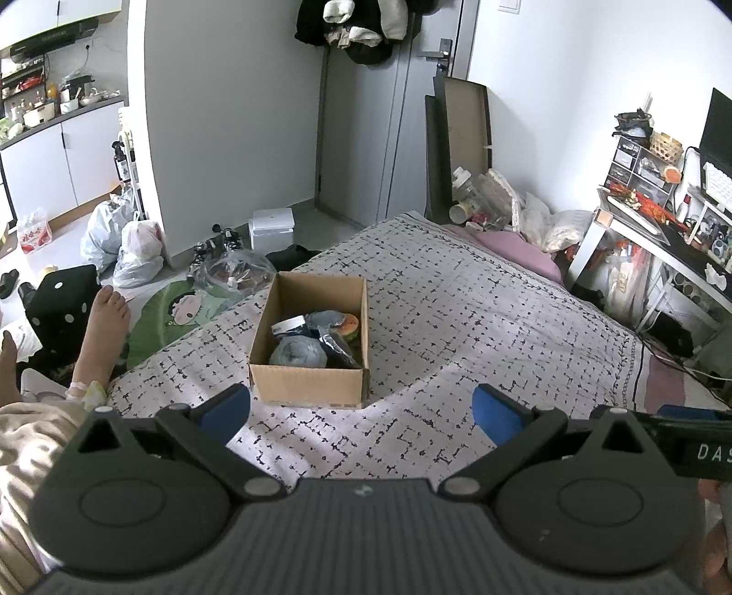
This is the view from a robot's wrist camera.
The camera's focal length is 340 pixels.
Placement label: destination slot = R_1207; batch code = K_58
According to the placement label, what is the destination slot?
The destination slot is R_1207.

depth of the spot near column 513, row 249
Answer in mm. Roughly is fine.
847

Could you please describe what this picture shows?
The picture shows a dark gripper with blue pads in front of a patterned surface holding an open box of items, with a person's bare feet at the left, a cluttered desk at the right, and a grey door and kitchen area in the background.

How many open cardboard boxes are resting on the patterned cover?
There is one open cardboard box on the patterned cover.

What's the distance to the open cardboard box near column 311, row 385 from the camera position in mm? Roughly is fine.
424

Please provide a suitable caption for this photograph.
A gripper faces a box of assorted items on a patterned cover in a cluttered room.

Verify: the patterned bed cover near column 481, row 329 has smaller depth from the camera than pixel column 384, row 207. True or false?
True

